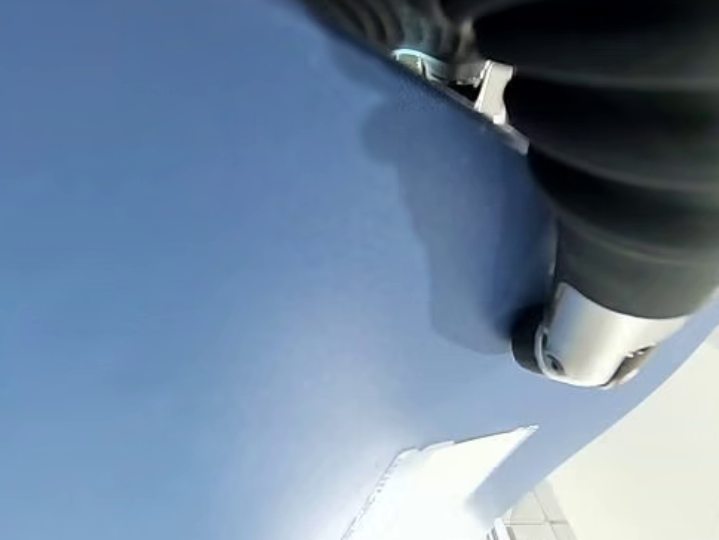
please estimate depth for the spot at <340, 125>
7.3cm

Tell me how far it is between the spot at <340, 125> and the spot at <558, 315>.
6.0cm

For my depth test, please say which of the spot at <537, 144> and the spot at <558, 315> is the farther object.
the spot at <558, 315>

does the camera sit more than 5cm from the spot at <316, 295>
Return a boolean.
true

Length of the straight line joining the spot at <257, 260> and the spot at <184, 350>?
2.1cm

